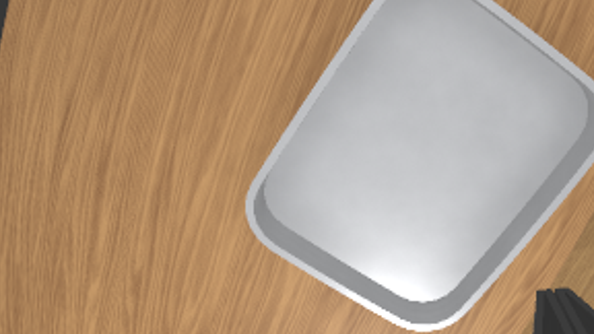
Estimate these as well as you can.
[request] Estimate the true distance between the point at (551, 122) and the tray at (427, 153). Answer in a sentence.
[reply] The tray at (427, 153) lies at a distance from the point at (551, 122) of about 103 mm.
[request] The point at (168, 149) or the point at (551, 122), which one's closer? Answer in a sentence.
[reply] Measured from the camera, the closer of the point at (551, 122) and the point at (168, 149) is the point at (551, 122).
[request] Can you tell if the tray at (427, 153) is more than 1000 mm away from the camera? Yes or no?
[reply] No
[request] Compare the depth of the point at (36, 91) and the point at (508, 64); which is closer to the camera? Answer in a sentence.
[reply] Between the point at (36, 91) and the point at (508, 64), the one closer to the camera is the point at (508, 64).
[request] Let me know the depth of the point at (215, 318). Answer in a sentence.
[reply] In camera coordinates, the point at (215, 318) has a depth of 513 mm.
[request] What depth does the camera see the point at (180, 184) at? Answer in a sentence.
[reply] Looking through the camera, the point at (180, 184) is about 470 mm away.
